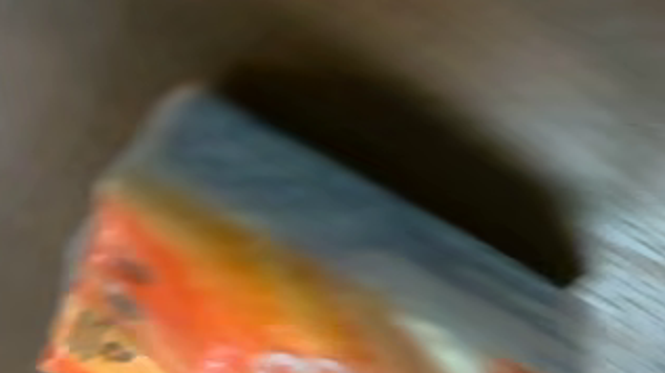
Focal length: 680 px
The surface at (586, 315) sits 115mm from the camera.
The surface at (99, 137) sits 116mm from the camera.
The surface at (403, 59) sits 94mm from the camera.
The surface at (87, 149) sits 118mm from the camera.
